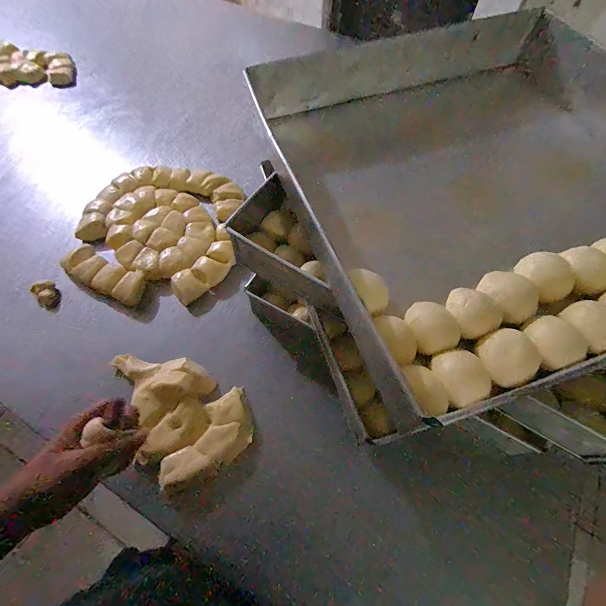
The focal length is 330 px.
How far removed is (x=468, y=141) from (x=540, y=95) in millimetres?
95

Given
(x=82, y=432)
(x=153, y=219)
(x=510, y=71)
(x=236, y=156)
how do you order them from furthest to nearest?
1. (x=236, y=156)
2. (x=153, y=219)
3. (x=510, y=71)
4. (x=82, y=432)

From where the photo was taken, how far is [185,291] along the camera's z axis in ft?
1.70

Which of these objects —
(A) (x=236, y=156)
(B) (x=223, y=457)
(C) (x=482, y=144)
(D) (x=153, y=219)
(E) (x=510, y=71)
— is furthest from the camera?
(A) (x=236, y=156)

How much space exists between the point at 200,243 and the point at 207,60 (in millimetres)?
546

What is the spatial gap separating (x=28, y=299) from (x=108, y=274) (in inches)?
5.10

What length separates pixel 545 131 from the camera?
18.35 inches

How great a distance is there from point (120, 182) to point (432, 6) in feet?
1.85

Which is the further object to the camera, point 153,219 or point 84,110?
point 84,110

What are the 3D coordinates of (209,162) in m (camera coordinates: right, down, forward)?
(-0.206, -0.308, 0.717)

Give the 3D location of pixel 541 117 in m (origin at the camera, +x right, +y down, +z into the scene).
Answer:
(0.330, -0.257, 0.461)

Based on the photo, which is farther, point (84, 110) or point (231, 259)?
point (84, 110)

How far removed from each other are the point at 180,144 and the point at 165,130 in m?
0.05

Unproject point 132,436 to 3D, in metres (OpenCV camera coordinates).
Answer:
(-0.164, 0.128, 0.311)

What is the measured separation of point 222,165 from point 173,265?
304 millimetres

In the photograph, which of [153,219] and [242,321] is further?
[153,219]

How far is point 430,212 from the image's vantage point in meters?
0.56

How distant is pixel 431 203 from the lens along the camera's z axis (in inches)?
21.93

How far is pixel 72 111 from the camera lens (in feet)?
2.47

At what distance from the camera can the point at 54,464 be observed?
11.08 inches

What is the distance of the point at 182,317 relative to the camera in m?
0.51

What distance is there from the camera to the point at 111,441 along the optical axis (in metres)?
0.30

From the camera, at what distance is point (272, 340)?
49.3cm
